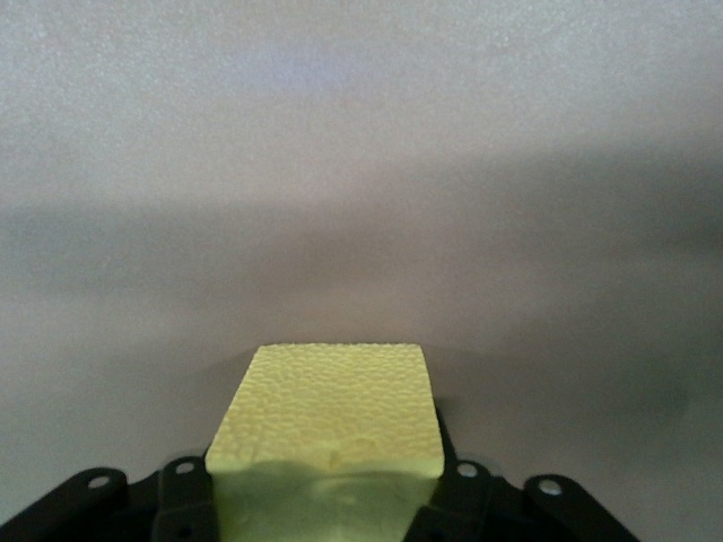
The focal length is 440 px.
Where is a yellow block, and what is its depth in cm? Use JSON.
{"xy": [324, 452], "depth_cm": 10.4}
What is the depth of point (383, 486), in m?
0.103
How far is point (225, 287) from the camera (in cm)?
14.9
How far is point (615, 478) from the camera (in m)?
0.177
